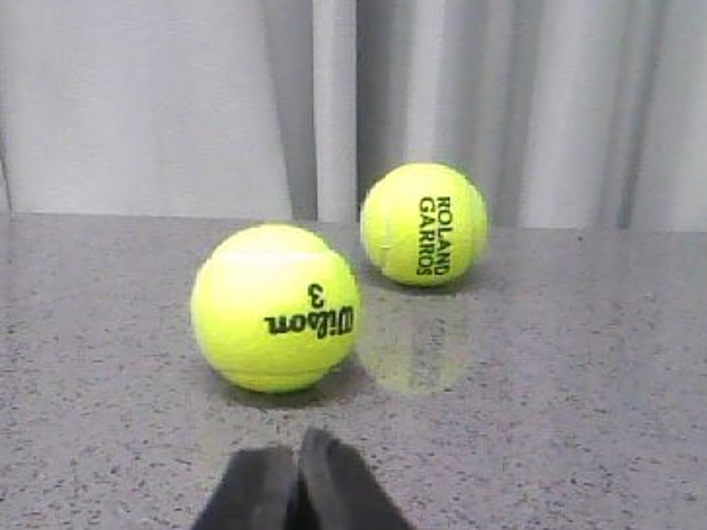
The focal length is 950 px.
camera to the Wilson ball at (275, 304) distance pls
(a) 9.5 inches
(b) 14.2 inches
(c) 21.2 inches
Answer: b
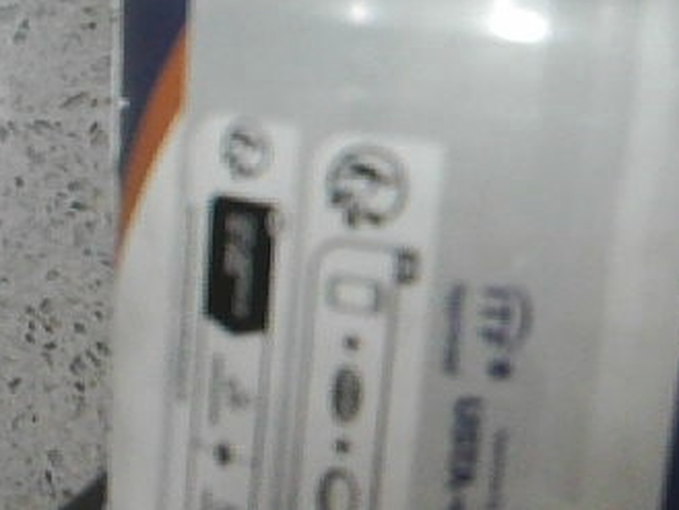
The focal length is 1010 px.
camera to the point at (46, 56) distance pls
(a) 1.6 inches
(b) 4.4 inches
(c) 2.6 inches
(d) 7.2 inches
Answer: d
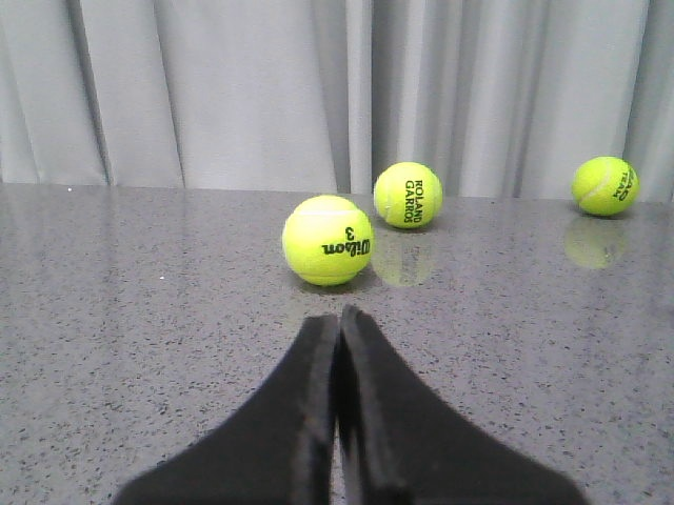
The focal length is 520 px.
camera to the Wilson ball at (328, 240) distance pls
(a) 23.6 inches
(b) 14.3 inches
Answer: b
